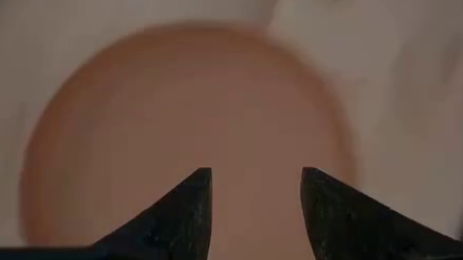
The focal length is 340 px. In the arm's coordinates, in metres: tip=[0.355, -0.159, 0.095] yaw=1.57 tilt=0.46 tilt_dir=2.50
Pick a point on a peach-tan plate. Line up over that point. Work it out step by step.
Peach-tan plate: pixel (186, 143)
Going straight down, the gripper lands at: (199, 158)
Gap right in the image ≈ -0.008 m
Gap up in the image ≈ 0.009 m
Image right, in the arm's axes = (cos(yaw), sin(yaw)) = (cos(1.57), sin(1.57)) = (0.001, 1.000)
Image up, in the arm's axes = (-sin(yaw), cos(yaw)) = (-1.000, 0.001)
Move = gap right × image right + gap up × image up = -0.008 × (0.001, 1.000) + 0.009 × (-1.000, 0.001) = (-0.009, -0.008) m
Goal = tip + move = (0.355, -0.159) + (-0.009, -0.008) = (0.346, -0.167) m
Length of the move = √((-0.009)² + (-0.008)²) = 0.012 m
Lined up already (within 0.02 m)? 0.012 < 0.02, so yes
